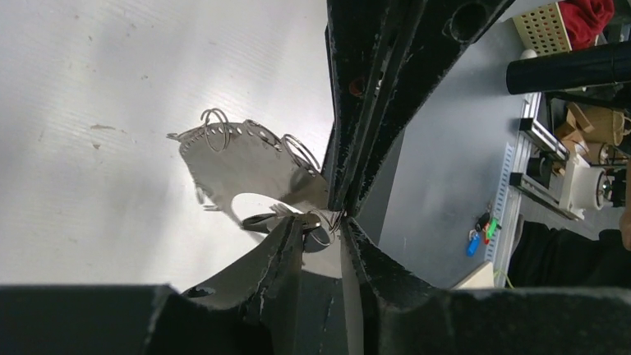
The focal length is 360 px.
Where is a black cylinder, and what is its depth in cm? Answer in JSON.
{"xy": [605, 64], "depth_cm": 61.1}
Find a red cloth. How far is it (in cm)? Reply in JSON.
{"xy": [589, 9], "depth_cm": 73.1}
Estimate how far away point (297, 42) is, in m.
0.41
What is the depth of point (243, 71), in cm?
36.6
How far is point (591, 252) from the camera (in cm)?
90.7
